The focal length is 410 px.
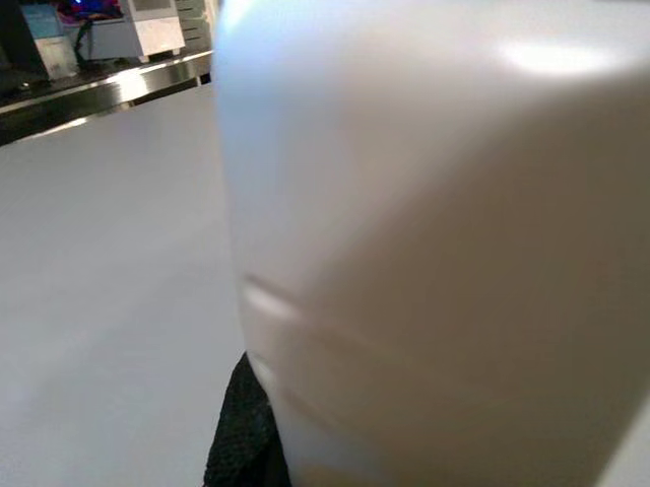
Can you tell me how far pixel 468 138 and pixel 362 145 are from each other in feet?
0.104

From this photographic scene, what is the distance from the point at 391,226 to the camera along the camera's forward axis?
120mm

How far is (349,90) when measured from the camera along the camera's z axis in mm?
132

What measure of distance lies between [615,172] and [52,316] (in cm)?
21.4

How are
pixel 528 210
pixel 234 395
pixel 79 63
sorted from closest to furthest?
1. pixel 234 395
2. pixel 528 210
3. pixel 79 63

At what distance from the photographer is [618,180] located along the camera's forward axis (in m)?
0.116

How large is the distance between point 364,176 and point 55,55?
1.064m

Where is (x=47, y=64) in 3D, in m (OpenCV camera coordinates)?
(-0.602, -0.381, 0.897)

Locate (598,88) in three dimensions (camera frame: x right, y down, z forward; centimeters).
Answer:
(8.1, -4.4, 11.9)

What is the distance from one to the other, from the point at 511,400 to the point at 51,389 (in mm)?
146

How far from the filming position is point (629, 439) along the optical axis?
0.096 m

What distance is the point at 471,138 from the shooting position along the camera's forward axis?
0.118 m

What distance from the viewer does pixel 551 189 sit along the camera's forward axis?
4.55 inches

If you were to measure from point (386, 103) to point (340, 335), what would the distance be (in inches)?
2.82

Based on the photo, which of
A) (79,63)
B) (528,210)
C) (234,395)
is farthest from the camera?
(79,63)

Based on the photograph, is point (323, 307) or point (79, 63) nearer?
point (323, 307)

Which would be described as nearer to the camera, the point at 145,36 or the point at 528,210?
the point at 528,210

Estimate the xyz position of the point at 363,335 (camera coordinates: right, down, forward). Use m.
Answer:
(0.011, 0.027, 0.112)

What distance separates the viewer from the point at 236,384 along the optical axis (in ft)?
0.237

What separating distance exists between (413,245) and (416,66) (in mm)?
56

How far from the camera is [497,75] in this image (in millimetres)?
122

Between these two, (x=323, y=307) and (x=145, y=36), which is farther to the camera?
(x=145, y=36)

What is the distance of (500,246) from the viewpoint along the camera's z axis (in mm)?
115
